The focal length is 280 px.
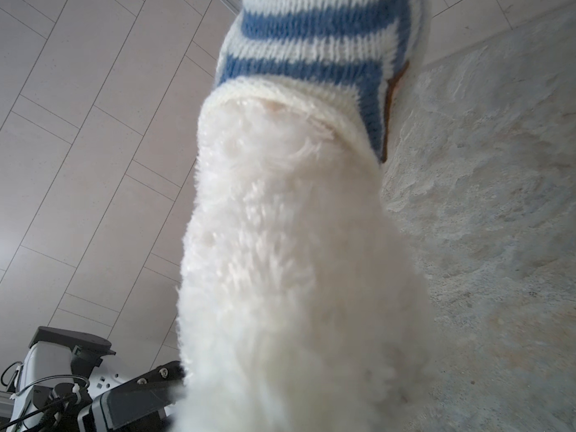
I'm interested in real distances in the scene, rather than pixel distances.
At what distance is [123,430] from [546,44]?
653mm

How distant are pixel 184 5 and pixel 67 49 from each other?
28.2 centimetres

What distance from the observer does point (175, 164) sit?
69.0 cm

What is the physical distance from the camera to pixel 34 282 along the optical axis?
1.843 ft

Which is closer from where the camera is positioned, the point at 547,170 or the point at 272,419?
the point at 272,419

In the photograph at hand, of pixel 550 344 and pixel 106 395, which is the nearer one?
pixel 106 395

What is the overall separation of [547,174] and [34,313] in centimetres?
94.3

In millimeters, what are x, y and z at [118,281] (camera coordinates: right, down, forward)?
(-428, 154, 642)

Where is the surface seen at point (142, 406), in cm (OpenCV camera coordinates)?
(-9.0, 10.9, 15.4)

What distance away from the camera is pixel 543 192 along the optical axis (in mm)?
366

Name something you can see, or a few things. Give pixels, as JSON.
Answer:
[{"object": "shirt hem", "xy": [301, 98]}]

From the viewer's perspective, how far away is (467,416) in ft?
1.017

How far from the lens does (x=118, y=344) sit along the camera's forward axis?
2.130ft

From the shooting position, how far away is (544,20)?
48.2cm

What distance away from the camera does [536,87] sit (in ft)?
1.438

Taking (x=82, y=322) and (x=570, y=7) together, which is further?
(x=82, y=322)

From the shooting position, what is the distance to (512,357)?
0.309 meters

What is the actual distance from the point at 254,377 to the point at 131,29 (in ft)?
2.583
